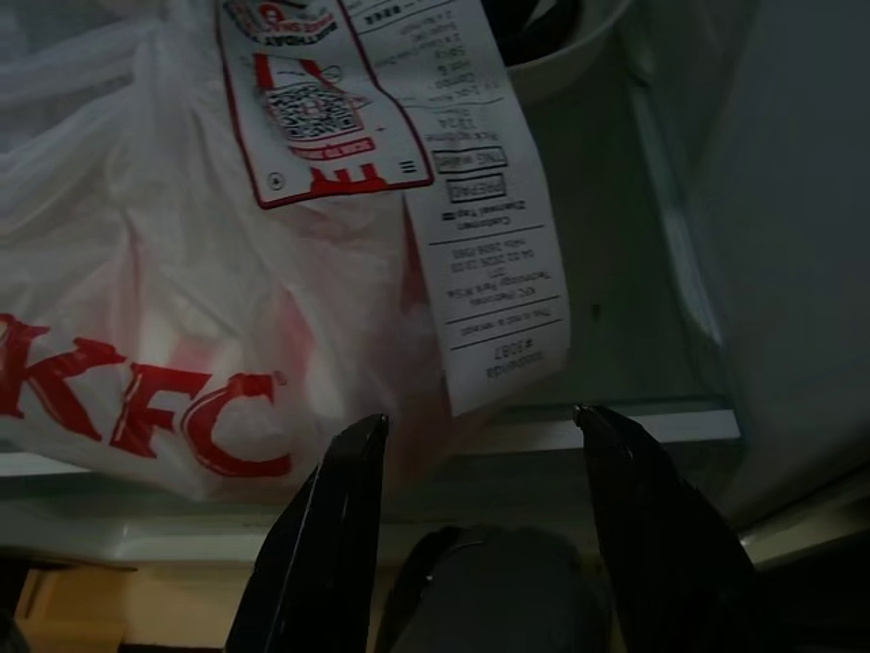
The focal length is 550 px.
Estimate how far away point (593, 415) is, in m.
0.11
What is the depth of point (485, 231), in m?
0.19
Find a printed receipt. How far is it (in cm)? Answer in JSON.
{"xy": [487, 244], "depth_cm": 18.6}
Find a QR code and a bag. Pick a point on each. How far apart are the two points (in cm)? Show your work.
QR code: at (309, 112), depth: about 17.6 cm
Bag: at (195, 333), depth: about 17.8 cm
Offset in the image plane: about 8.1 cm
Depth offset = 17.8 - 17.6 = 0.2 cm
Total distance = sqrt(offset in the image plane^2 + depth offset^2) = sqrt(8.1^2 + 0.2^2) = 8.1 cm
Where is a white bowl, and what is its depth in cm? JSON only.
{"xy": [538, 78], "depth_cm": 28.4}
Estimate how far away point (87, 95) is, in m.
0.17
